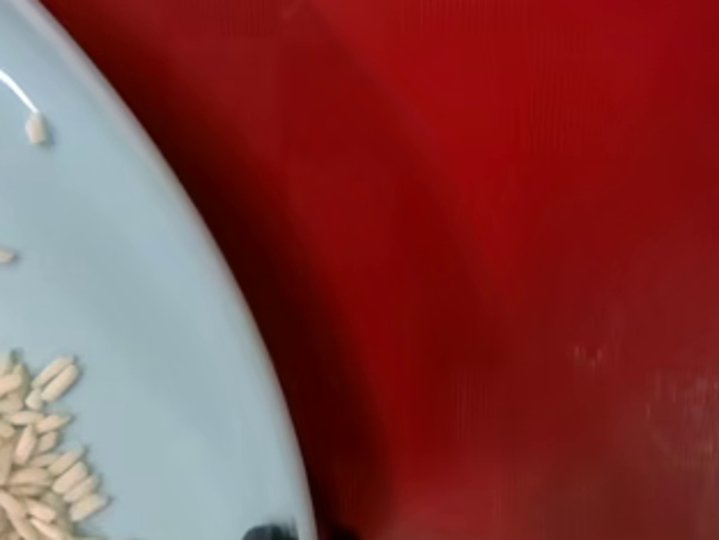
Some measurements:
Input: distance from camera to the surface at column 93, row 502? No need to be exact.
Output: Estimated at 94 millimeters.
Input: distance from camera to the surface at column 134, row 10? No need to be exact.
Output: Estimated at 81 millimeters.
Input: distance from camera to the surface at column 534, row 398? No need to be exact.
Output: Estimated at 92 millimeters.
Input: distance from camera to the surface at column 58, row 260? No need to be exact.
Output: Estimated at 86 millimeters.
